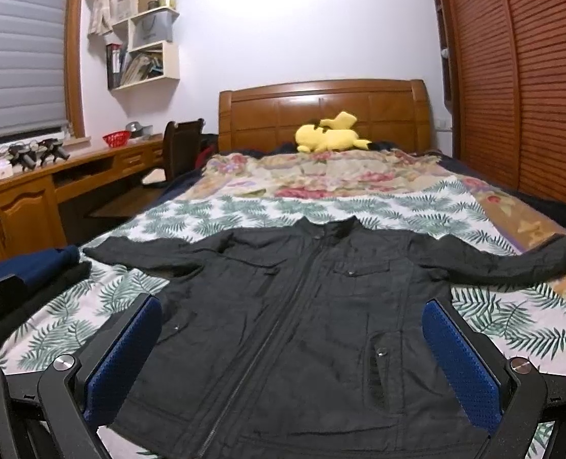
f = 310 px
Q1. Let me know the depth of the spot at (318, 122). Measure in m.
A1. Approx. 1.953 meters.

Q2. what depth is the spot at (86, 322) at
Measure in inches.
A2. Approx. 18.4 inches.

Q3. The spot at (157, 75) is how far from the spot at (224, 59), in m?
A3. Approx. 0.506 meters.

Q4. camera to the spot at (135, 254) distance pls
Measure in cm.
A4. Approx. 73.1 centimeters.

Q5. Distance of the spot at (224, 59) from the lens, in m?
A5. Approx. 2.009 meters.

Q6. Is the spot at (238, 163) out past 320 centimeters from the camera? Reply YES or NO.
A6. NO.

